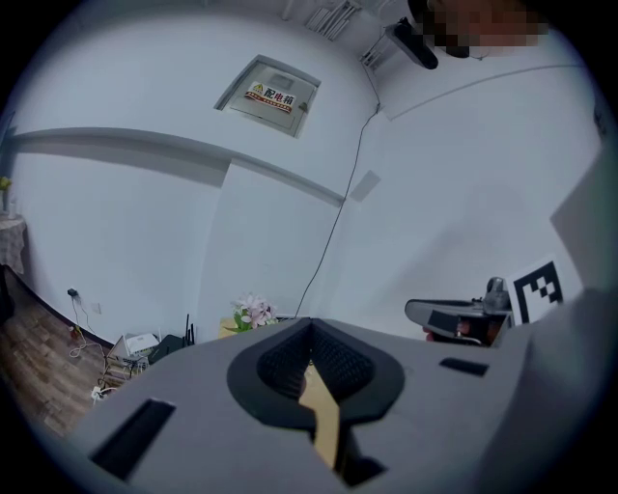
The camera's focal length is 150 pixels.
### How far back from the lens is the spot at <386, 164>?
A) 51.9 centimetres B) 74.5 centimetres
B) 74.5 centimetres

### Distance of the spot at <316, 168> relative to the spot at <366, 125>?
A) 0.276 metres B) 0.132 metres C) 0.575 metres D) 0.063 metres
C) 0.575 metres

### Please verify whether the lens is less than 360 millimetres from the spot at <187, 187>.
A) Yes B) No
B) No

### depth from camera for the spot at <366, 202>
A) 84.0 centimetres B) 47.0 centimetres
A) 84.0 centimetres

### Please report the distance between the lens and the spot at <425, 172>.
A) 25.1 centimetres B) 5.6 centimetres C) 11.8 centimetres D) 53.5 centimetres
D) 53.5 centimetres

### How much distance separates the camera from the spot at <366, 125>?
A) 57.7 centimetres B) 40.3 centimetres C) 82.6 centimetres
C) 82.6 centimetres

